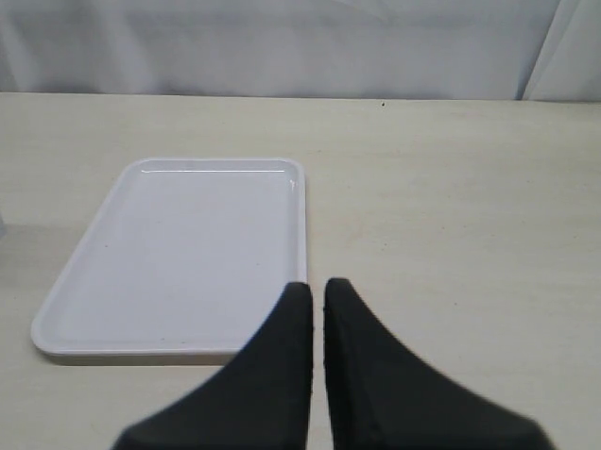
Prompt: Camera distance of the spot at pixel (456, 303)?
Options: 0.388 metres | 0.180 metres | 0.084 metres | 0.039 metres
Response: 0.388 metres

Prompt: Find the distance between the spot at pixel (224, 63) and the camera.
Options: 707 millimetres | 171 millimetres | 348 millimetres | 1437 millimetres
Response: 707 millimetres

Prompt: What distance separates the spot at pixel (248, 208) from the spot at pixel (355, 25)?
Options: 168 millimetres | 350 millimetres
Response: 350 millimetres

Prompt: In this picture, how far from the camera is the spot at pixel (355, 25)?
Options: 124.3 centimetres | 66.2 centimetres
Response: 66.2 centimetres

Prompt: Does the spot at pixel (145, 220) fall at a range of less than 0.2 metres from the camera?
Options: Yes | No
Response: No

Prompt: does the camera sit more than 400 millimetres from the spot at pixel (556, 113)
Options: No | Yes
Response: Yes

